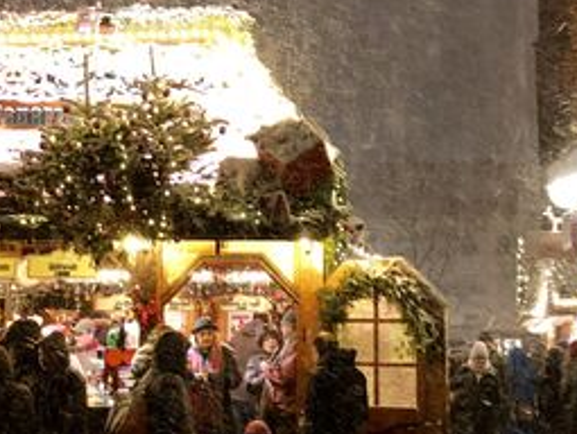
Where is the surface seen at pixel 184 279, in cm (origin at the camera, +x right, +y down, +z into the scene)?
(-100, 60, 1060)

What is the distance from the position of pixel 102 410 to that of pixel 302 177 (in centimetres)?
274

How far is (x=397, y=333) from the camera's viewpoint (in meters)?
10.6

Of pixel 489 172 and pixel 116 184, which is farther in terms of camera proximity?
pixel 489 172

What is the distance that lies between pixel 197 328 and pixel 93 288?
354cm

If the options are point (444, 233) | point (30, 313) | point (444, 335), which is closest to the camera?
point (444, 335)

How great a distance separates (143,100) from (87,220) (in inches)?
50.1

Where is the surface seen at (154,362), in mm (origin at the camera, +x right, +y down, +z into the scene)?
(-882, 961, 7273)

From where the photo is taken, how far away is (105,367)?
11.0 meters

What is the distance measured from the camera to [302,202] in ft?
33.5

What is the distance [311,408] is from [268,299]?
22.0 ft

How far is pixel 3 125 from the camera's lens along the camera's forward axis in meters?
11.2

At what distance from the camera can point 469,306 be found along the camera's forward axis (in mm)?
51419

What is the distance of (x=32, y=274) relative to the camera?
1247cm

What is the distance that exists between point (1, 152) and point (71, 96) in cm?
110

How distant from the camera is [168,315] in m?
14.6

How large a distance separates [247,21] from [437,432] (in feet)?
17.0

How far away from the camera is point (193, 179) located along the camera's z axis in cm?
1028

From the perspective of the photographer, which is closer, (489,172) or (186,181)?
(186,181)

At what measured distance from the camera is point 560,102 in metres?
32.6

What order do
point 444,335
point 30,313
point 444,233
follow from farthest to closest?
1. point 444,233
2. point 30,313
3. point 444,335

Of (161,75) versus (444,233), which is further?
(444,233)

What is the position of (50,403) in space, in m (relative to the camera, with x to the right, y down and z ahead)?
(-1.75, 1.37, 8.08)
